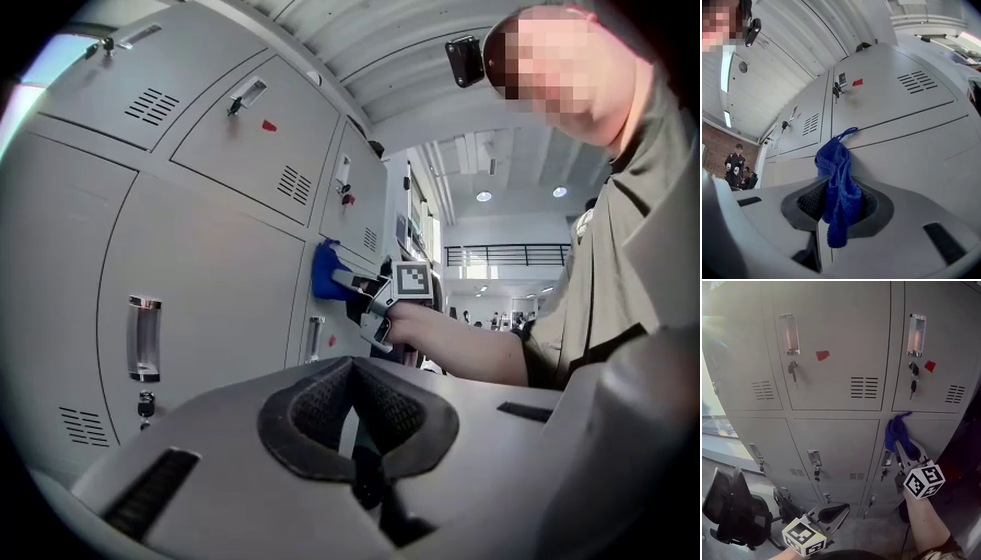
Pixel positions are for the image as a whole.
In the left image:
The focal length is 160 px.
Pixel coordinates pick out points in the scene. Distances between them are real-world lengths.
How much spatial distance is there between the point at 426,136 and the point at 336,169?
4.173 feet

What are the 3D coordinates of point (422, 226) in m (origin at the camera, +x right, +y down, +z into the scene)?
(1.897, -1.391, 4.031)

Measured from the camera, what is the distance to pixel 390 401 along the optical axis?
0.071 meters

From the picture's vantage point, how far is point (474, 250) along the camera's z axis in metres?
4.258

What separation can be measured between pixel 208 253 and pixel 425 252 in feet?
13.944

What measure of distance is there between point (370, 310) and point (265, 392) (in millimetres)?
225

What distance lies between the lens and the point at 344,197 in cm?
37.5

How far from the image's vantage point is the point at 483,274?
408.7 cm

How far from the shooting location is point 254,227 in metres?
0.237

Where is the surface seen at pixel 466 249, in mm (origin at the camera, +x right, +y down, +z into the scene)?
(3506, -869, 4364)

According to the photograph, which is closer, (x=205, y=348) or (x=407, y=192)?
(x=205, y=348)

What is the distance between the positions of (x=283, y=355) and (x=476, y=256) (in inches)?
219.53

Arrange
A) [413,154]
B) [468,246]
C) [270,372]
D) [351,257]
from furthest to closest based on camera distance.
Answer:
[468,246], [413,154], [351,257], [270,372]

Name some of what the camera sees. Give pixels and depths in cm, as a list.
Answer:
- cloth (324, 270): 33.3 cm

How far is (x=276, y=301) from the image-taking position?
0.888 ft

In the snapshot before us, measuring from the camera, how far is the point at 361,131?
51.8 centimetres

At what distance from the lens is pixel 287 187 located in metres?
0.281

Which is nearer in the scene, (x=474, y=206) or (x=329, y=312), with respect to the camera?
(x=329, y=312)
